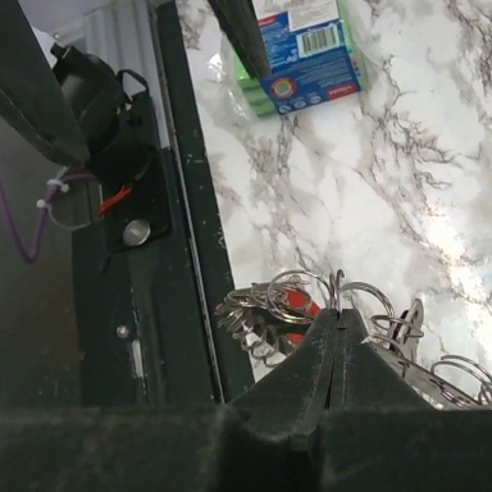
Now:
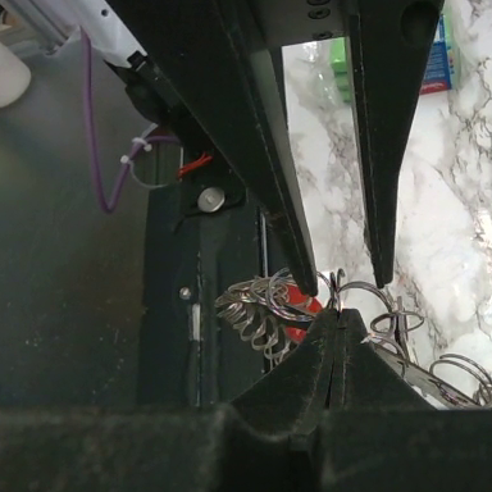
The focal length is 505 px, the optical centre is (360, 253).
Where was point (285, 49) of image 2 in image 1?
[192, 71]
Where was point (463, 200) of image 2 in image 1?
[385, 197]
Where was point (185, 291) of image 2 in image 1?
[122, 329]
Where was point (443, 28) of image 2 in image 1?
[342, 33]
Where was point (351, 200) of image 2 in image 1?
[277, 213]
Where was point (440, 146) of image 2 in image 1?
[357, 148]
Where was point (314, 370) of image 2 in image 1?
on the gripper
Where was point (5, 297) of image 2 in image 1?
out of view
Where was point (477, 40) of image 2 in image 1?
[379, 39]
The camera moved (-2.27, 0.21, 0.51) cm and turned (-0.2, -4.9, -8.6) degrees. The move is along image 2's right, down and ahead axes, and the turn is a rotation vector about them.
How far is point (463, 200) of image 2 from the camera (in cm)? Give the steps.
Match in image 1: (385, 197)
Lens distortion: small
With the camera's turn undone = (385, 197) rotated by (0.2, 4.9, 8.6) degrees = (437, 202)
Shift in x = 437 - 463 = -26 px
Pixels from centre = 437 - 360 = 77 px
Depth = (focal length * move right - pixels from centre * move ahead) / shift = (505 * (-2.27) - 77 * 0.51) / (-26) = (-1146.35 - 39.27) / (-26) = -1185.62 / (-26) = 45.6 cm
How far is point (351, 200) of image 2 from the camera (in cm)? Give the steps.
Match in image 1: (277, 213)
Lens distortion: small
With the camera's turn undone = (277, 213) rotated by (0.2, 4.9, 8.6) degrees = (328, 203)
Shift in x = 328 - 351 = -23 px
Pixels from centre = 328 - 360 = -32 px
Depth = (focal length * move right - pixels from centre * move ahead) / shift = (505 * (-2.27) - (-32) * 0.51) / (-23) = (-1146.35 - (-16.32)) / (-23) = -1130.03 / (-23) = 49.1 cm
